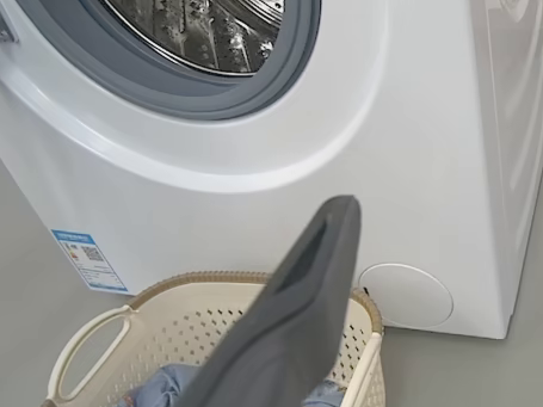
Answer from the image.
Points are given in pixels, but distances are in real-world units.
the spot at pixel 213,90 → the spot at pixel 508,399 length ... 424 mm
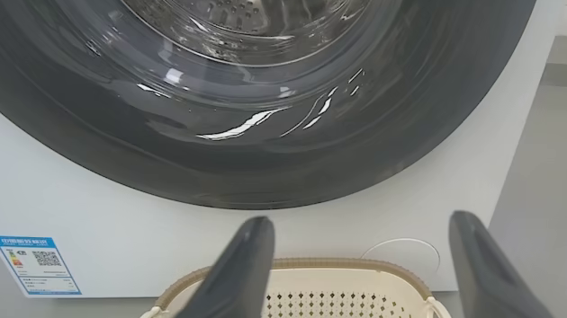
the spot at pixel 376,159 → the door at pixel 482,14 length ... 154 mm
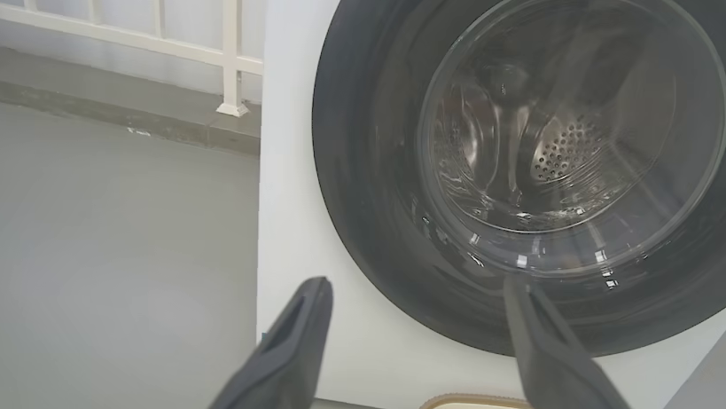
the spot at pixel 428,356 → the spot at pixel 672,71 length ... 417 mm
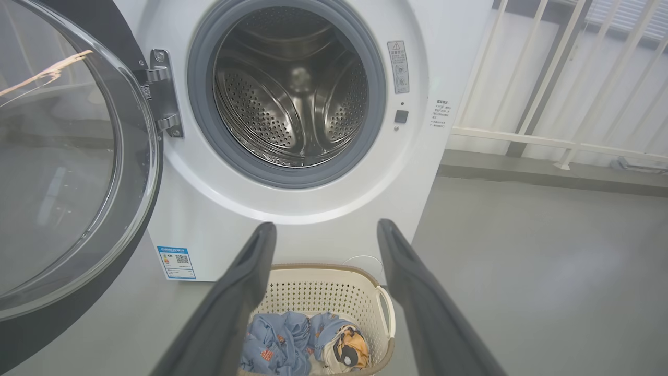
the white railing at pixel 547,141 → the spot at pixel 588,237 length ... 615 mm
